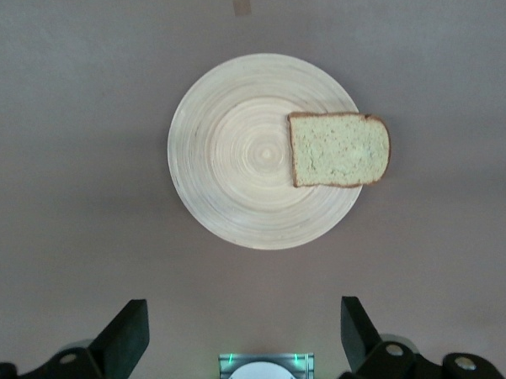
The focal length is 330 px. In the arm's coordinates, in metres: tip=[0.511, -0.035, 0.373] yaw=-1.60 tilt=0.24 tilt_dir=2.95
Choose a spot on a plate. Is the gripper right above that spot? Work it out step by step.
Plate: pixel (238, 169)
Spot straight below the gripper: (269, 144)
Offset right in the image ≈ -0.050 m
Offset up in the image ≈ -0.039 m
Image right, in the arm's axes = (cos(yaw), sin(yaw)) = (cos(-1.60), sin(-1.60)) = (-0.029, -1.000)
Image up, in the arm's axes = (-sin(yaw), cos(yaw)) = (1.000, -0.029)
Move = offset right · image right + offset up · image up = -0.050 · (-0.029, -1.000) + (-0.039) · (1.000, -0.029) = (-0.038, 0.051) m
New position = tip + move = (0.511, -0.035) + (-0.038, 0.051) = (0.473, 0.016) m
Length of the move = √((-0.038)² + 0.051²) = 0.064 m
Lined up (within 0.02 m)? 0.064 ≥ 0.02, so no
